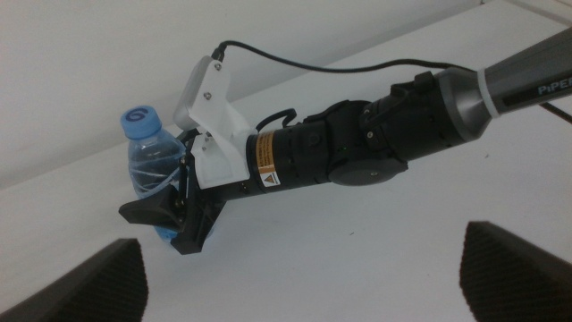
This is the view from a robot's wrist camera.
the bottle less than 45 cm from the end effector fingertips
yes
